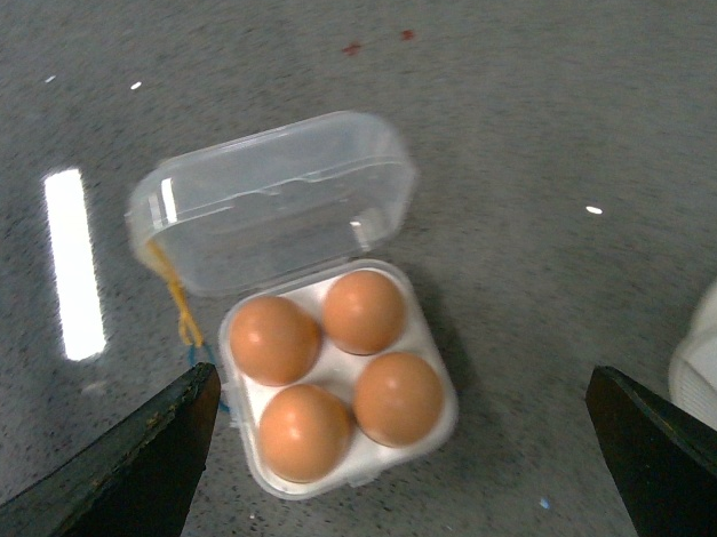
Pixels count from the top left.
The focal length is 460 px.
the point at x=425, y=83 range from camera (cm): 32.7
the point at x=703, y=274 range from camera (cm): 26.8
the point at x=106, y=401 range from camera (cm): 24.4
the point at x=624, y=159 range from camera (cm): 30.5
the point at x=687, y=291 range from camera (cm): 26.4
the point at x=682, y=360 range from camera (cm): 21.4
